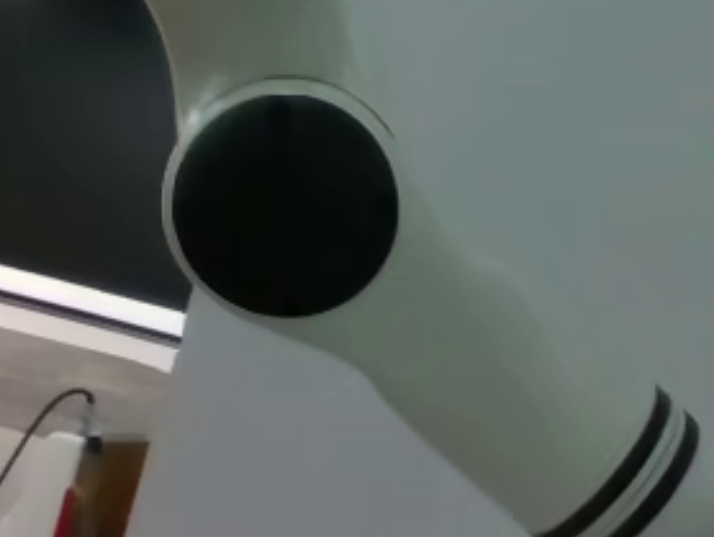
- more remote of the spot at pixel <278, 158> and the spot at pixel <60, 520>: spot at pixel <60, 520>
- farther-by the spot at pixel <152, 322> vs the spot at pixel <432, 489> (m): 4.2
- viewer distance to the spot at pixel <68, 114> (m): 5.1
